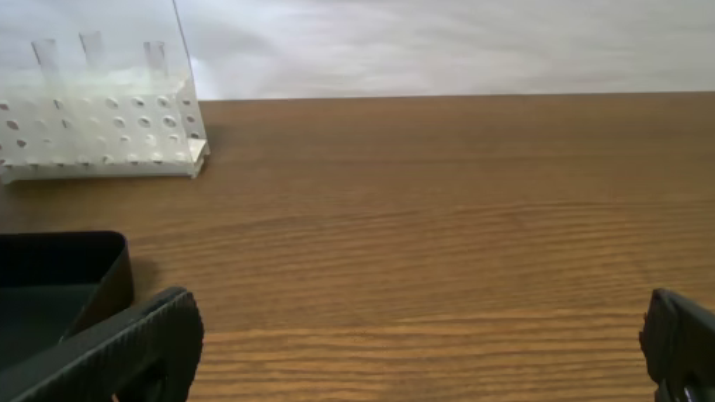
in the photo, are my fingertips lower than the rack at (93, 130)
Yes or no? yes
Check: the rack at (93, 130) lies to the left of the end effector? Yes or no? yes
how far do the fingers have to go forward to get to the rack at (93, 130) 28.4cm
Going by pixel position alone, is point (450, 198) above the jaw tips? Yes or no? yes
